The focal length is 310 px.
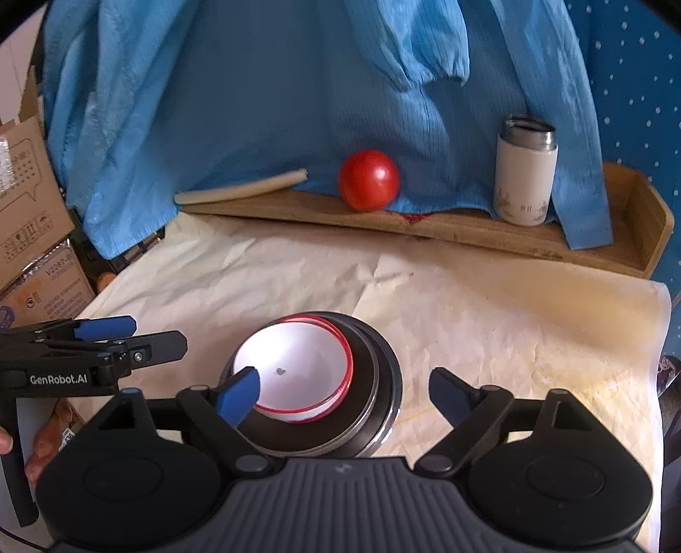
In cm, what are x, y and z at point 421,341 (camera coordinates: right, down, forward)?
(7.4, 4.7, 30.2)

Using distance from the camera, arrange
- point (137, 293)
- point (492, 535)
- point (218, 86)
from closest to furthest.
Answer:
point (492, 535)
point (218, 86)
point (137, 293)

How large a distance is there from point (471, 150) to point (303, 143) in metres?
0.223

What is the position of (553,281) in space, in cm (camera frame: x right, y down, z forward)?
(21.3, -1.2, 27.4)

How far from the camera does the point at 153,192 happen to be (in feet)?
1.426

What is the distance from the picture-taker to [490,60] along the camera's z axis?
0.225 meters

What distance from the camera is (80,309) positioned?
1.266ft

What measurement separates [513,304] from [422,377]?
0.441 ft

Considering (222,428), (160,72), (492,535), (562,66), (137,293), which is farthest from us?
(137,293)

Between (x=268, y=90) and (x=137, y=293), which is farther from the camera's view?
(x=137, y=293)

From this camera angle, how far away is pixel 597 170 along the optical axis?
0.807 feet

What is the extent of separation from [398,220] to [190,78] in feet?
1.198

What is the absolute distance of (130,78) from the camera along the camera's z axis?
8.87 inches

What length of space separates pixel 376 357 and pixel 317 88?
319 millimetres

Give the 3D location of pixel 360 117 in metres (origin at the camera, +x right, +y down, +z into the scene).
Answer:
(0.016, -0.200, 0.317)

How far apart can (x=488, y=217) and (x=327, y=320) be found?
21.1 centimetres

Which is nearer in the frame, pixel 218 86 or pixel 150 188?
pixel 218 86

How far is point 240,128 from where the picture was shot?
15.49 inches

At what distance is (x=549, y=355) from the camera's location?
25.8 cm

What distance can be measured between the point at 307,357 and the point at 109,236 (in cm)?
41.2

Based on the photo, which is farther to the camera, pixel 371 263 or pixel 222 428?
pixel 371 263

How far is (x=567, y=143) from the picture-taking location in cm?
24.1

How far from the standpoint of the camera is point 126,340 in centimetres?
14.4
